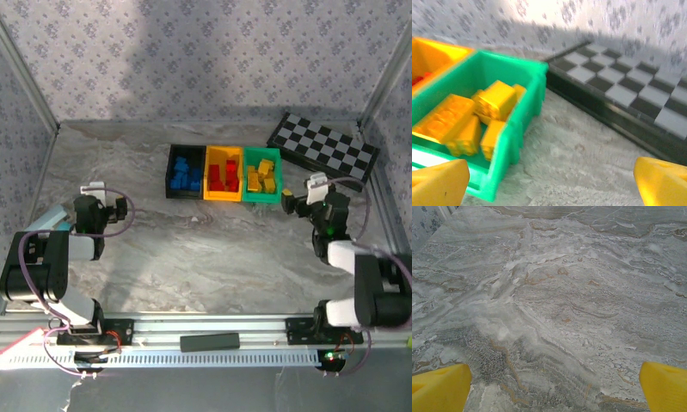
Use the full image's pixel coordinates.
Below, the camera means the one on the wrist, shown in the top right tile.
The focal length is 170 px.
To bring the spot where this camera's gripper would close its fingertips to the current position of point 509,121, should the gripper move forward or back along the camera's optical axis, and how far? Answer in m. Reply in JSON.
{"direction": "forward", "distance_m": 0.074}

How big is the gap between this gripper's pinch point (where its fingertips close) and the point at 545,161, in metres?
0.135

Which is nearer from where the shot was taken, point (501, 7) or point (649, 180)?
point (649, 180)

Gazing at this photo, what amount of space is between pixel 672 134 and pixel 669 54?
29.1 cm

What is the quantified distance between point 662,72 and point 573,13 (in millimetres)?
239

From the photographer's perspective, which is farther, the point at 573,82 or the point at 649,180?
the point at 573,82

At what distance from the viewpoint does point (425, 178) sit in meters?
0.070

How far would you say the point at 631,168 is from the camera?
0.222 m

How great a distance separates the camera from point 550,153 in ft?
0.756

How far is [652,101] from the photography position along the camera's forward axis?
0.262m

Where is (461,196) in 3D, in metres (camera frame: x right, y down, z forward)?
(-0.046, 0.049, 0.086)

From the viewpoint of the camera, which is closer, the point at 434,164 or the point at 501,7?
the point at 434,164

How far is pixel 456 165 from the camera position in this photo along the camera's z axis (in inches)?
3.26

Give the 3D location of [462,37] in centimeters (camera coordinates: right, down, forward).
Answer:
(-25.3, -19.0, 48.3)

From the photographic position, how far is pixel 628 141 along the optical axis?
0.834ft

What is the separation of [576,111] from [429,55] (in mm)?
276

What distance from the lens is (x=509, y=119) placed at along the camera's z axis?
16.9cm

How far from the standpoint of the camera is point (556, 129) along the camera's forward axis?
26.3 cm

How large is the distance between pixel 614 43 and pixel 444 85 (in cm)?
39.1

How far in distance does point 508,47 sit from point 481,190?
0.380 metres

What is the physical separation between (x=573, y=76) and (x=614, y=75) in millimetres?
81

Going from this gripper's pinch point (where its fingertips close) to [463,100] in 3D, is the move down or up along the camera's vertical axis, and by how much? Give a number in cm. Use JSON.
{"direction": "up", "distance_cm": 3.9}

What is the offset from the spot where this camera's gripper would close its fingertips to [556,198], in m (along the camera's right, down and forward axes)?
(0.007, 0.073, 0.096)

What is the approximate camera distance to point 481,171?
6.32 inches

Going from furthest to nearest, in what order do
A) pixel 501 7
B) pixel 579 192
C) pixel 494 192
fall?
pixel 501 7 → pixel 579 192 → pixel 494 192

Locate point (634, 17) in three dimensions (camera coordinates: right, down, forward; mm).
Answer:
(193, -196, 381)

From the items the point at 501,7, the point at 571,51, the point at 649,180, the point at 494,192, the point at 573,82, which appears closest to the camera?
the point at 649,180
